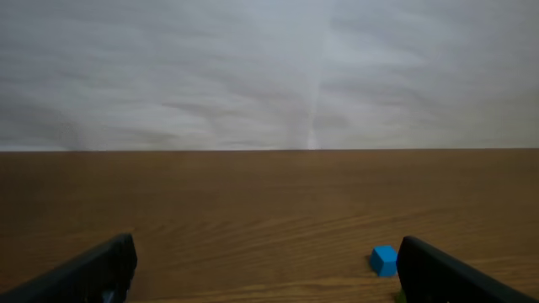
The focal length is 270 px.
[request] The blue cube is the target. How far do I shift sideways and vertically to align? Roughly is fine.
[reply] right 0.15 metres and down 0.20 metres
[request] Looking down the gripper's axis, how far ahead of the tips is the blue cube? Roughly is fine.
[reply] 0.20 metres
